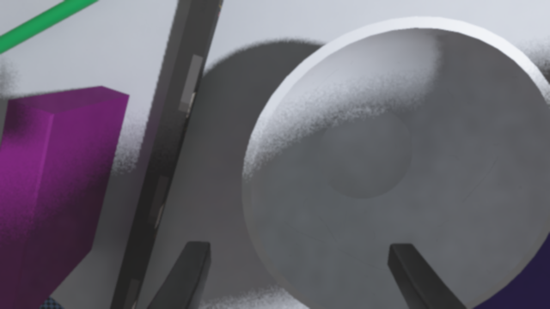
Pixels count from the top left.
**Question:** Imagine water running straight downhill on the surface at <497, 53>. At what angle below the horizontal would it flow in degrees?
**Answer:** about 79 deg

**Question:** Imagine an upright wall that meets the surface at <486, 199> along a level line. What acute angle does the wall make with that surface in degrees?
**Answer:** about 31 deg

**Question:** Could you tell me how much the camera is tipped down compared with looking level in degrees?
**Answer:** about 75 deg

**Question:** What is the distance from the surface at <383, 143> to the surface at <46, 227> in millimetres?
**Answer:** about 172 millimeters

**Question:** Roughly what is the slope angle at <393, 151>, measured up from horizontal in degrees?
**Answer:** about 0 deg

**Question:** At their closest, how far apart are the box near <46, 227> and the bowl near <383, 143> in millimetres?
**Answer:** about 70 millimeters

